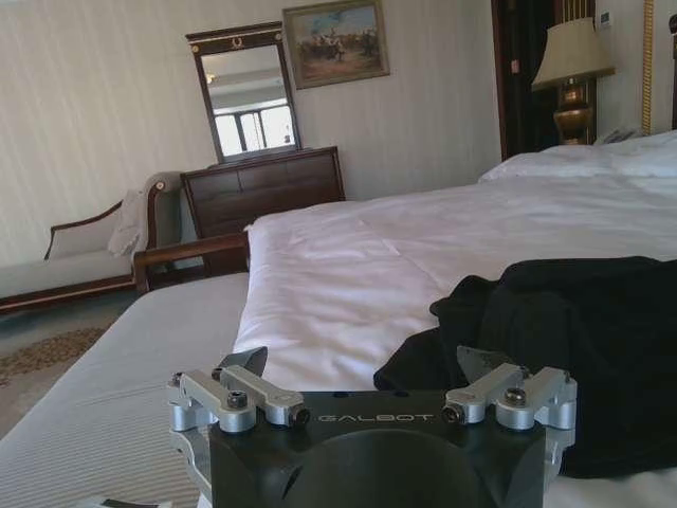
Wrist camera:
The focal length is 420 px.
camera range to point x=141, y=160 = 338.1cm.
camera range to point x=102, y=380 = 90.5cm.
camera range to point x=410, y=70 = 356.1cm.
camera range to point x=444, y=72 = 361.1cm.
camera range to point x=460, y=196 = 141.9cm.
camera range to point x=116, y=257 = 291.0cm.
